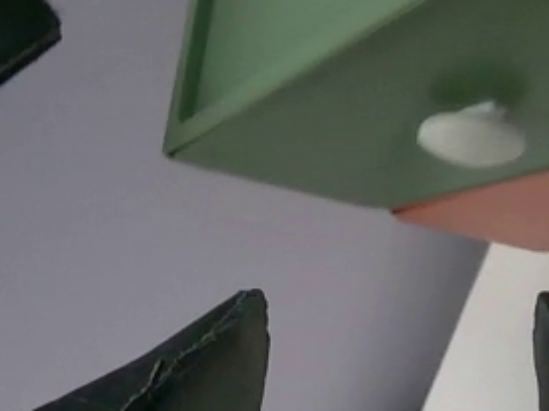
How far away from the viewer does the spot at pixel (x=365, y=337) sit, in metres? About 0.481 metres.
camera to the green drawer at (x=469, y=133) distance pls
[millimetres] About 146 millimetres.
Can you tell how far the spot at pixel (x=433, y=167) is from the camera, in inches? About 7.5 inches.
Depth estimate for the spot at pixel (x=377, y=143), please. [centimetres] About 17.8 centimetres.
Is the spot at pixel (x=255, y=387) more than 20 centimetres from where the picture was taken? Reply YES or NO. NO.
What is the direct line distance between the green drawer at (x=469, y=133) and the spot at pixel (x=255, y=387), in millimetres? About 61 millimetres.
